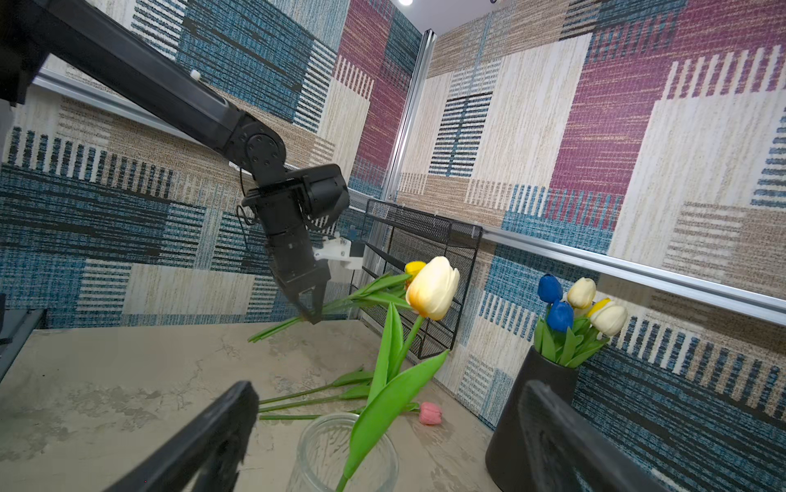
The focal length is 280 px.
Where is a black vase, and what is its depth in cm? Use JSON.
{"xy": [506, 458], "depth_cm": 44.5}
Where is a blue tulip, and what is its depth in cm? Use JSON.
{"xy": [561, 315], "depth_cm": 40.7}
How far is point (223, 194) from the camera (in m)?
0.681
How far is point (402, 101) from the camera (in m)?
0.951
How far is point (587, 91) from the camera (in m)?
0.567
